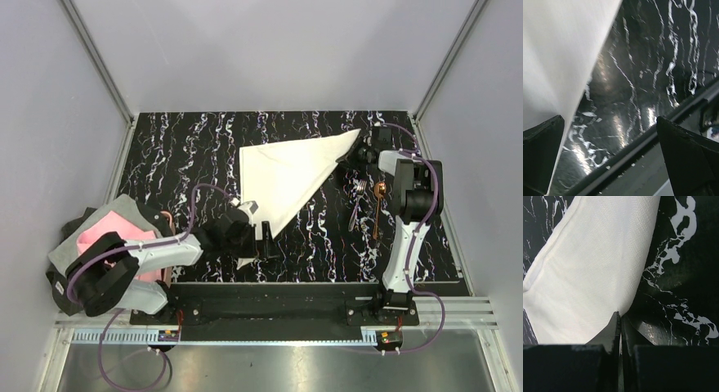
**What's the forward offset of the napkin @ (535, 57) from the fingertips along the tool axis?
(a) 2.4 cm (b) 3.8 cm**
a

